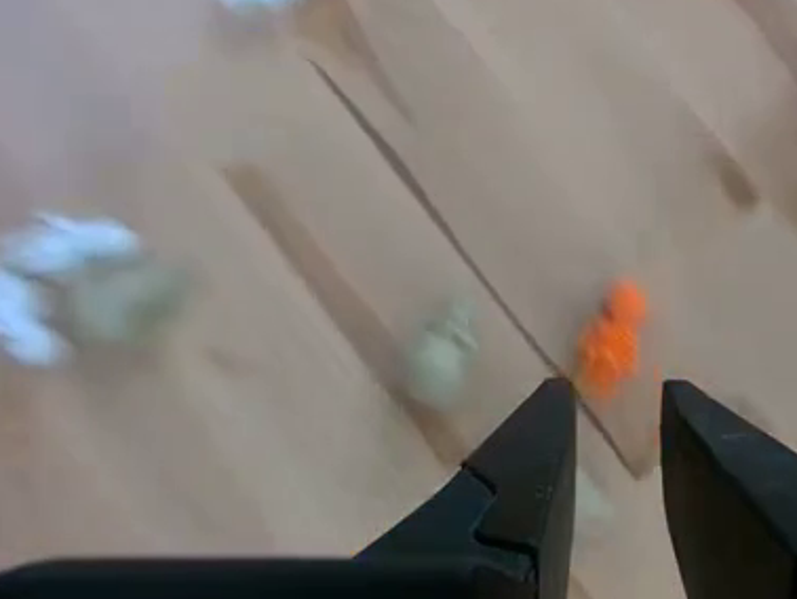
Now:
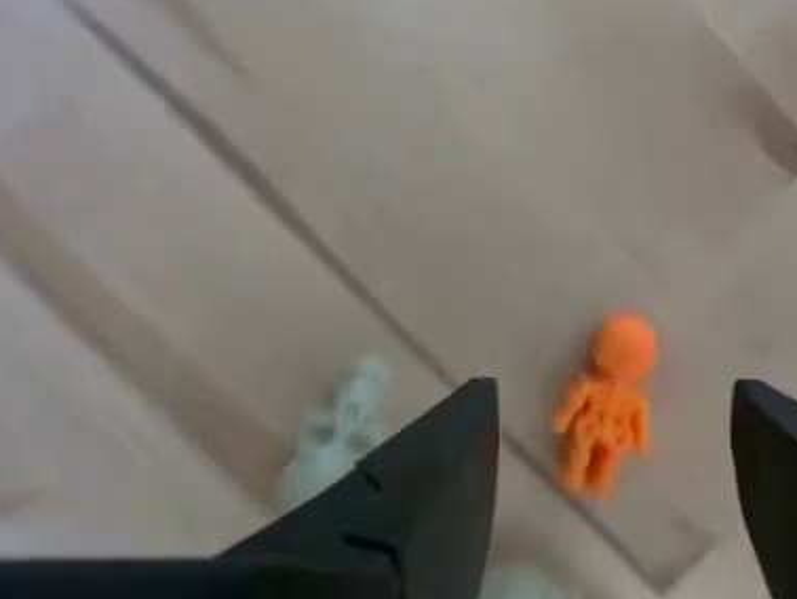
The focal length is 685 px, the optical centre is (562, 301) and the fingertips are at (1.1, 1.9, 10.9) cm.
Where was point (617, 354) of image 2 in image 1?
[618, 306]
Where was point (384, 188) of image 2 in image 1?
[487, 191]
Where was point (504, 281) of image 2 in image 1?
[551, 251]
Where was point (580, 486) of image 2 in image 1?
[587, 384]
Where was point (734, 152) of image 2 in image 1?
[707, 192]
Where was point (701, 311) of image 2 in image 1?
[675, 287]
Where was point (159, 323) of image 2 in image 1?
[335, 258]
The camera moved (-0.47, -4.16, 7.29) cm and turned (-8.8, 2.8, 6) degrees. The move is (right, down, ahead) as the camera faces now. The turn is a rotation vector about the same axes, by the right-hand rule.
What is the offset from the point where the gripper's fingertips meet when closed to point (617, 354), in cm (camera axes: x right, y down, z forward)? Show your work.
Same point in image 1: (618, 306)
Lens distortion: small
With the camera's turn undone = (618, 306) rotated by (8.8, -2.8, -6) degrees = (580, 196)
Shift in y = 196 − 354 = -158 px
Pixels from centre = 196 − 301 = -105 px
Depth = (focal length × move down − pixels from centre × move ahead) / shift = (685 × (-4.16) − (-105) × 7.29) / (-158) = (-2849.6 − (-765.45)) / (-158) = -2084.15 / (-158) = 13.2 cm
Right of the camera = (x − centre x) × depth / focal length = (617 − 562) × 13.2 / 685 = 1.1 cm
Down from the camera = (y − centre y) × depth / focal length = (354 − 301) × 13.2 / 685 = 1.0 cm
Offset = (right, down, depth) − fingertips = (1.1, 1.0, 13.2) − (1.1, 1.9, 10.9) = (0.0, -0.9, 2.3) cm
Between the fingers? no
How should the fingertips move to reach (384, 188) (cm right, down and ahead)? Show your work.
Same point in image 1: (487, 191)
Lens distortion: small
With the camera's turn undone = (487, 191) rotated by (8.8, -2.8, -6) degrees = (432, 89)
Shift in y = 89 − 188 = -99 px
Pixels from centre = 89 − 301 = -212 px
Depth = (focal length × move down − pixels from centre × move ahead) / shift = (685 × (-4.16) − (-212) × 7.29) / (-99) = (-2849.6 − (-1545.48)) / (-99) = -1304.12 / (-99) = 13.2 cm
Right of the camera = (x − centre x) × depth / focal length = (384 − 562) × 13.2 / 685 = -3.4 cm
Down from the camera = (y − centre y) × depth / focal length = (188 − 301) × 13.2 / 685 = -2.2 cm
Offset = (right, down, depth) − fingertips = (-3.4, -2.2, 13.2) − (1.1, 1.9, 10.9) = (-4.5, -4.1, 2.3) cm
Between the fingers? no
